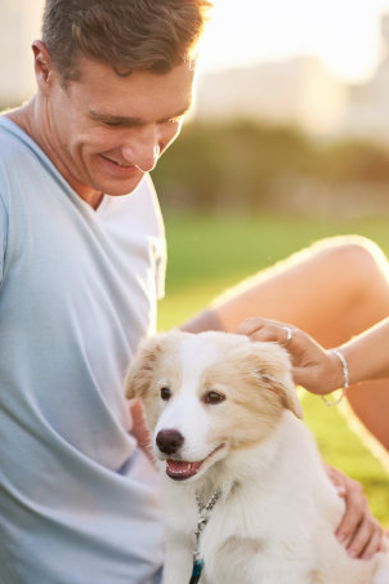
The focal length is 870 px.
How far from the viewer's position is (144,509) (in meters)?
2.68

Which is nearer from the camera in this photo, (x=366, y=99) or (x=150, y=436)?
(x=150, y=436)

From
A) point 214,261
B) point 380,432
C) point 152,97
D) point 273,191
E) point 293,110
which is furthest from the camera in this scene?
point 293,110

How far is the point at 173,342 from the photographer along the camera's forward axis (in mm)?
2438

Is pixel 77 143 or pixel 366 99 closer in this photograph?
pixel 77 143

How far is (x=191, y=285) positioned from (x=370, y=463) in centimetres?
890

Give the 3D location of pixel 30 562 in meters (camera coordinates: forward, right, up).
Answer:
(2.47, -0.47, -0.78)

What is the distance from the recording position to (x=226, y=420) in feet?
7.62

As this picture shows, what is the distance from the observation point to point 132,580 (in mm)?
2584

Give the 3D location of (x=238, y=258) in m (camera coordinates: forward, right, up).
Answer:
(18.82, 0.96, 0.72)

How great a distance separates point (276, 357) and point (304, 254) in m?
0.80

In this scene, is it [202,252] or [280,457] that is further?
[202,252]

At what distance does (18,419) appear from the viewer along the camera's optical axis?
2368 mm

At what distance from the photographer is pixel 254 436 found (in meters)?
2.35

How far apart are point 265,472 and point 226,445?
0.45 ft

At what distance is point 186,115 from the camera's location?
253 cm

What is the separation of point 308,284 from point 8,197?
1106 millimetres

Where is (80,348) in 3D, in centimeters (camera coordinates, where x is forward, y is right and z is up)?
(244, -32, -16)

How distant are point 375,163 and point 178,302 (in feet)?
97.8

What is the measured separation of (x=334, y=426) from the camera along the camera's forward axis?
5.94 metres

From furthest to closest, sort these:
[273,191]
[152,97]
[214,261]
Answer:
[273,191]
[214,261]
[152,97]

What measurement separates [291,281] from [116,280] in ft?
2.04

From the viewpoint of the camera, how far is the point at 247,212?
37.4m
